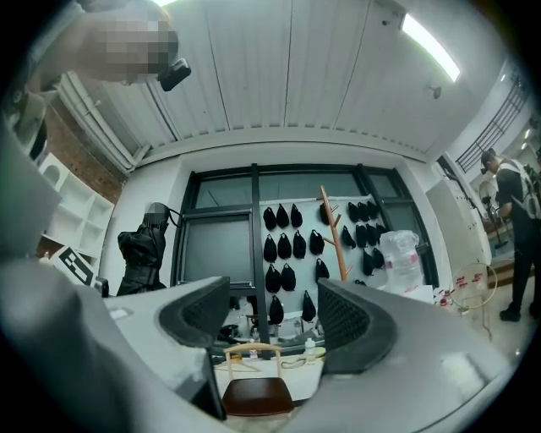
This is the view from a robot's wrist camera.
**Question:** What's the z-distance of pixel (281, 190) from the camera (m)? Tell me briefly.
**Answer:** The depth is 1.68 m.

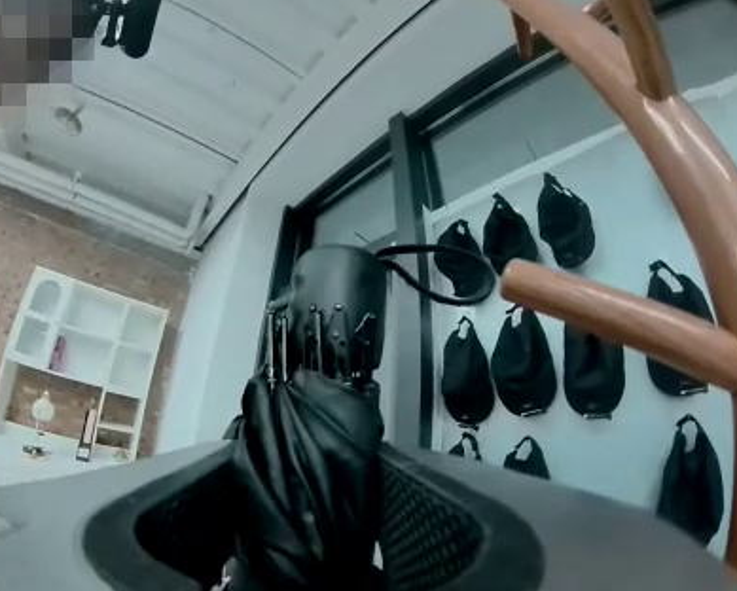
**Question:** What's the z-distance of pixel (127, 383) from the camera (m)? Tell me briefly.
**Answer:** The depth is 1.43 m.

